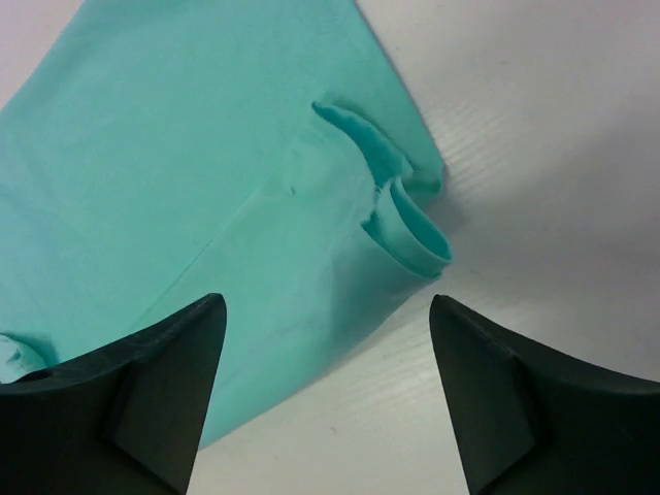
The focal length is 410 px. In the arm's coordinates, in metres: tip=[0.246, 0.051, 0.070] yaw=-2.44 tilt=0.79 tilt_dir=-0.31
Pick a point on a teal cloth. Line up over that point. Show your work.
Teal cloth: at (234, 149)
Going straight down, the gripper lands at: (385, 256)
Offset right in the picture ≈ -0.096 m
Offset up in the picture ≈ 0.054 m
Picture right, in the arm's axes = (cos(yaw), sin(yaw)) = (cos(-2.44), sin(-2.44)) = (-0.764, -0.645)
Picture up, in the arm's axes = (-sin(yaw), cos(yaw)) = (0.645, -0.764)
Move = offset right × picture right + offset up × picture up = -0.096 × (-0.764, -0.645) + 0.054 × (0.645, -0.764) = (0.108, 0.021) m
Target = tip + move = (0.246, 0.051) + (0.108, 0.021) = (0.354, 0.072) m
Distance to move = √(0.108² + 0.021²) = 0.110 m
Already lined up (within 0.02 m)? 0.110 ≥ 0.02, so no
